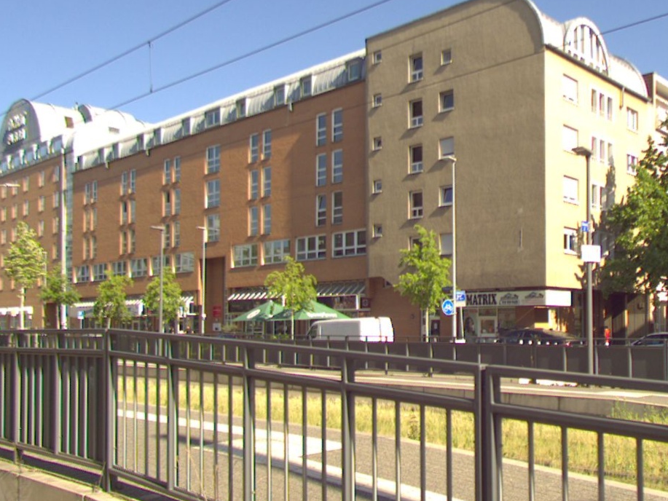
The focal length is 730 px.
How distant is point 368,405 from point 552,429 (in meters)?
4.26

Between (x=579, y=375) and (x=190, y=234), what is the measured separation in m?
52.0

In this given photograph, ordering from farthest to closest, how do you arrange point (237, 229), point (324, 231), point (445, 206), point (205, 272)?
point (205, 272), point (237, 229), point (324, 231), point (445, 206)

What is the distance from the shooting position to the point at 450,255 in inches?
1637

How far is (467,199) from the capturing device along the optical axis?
40826 millimetres

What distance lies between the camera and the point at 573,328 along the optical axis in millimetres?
41319

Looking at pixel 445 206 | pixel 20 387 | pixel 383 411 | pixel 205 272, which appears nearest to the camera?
pixel 20 387

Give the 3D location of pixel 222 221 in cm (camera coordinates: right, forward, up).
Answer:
(-877, 5955, 217)

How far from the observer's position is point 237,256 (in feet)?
194

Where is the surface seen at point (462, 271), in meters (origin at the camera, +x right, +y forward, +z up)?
(7.34, 40.59, -1.12)

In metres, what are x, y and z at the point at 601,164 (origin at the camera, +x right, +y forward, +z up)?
(15.81, 42.08, 4.98)

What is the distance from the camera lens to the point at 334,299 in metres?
48.5

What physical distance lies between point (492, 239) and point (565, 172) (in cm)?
524

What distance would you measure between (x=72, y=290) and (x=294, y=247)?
83.9 ft

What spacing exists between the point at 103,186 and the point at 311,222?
105 feet

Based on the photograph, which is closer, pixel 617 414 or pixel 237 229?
pixel 617 414

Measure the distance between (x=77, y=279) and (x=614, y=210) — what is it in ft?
192

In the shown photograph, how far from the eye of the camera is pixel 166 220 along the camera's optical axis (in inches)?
2595

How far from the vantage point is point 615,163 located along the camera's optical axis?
4302 centimetres

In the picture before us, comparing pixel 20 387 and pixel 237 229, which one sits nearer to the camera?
pixel 20 387

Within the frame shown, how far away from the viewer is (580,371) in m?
14.0

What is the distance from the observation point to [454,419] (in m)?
11.6

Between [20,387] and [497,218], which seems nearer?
[20,387]
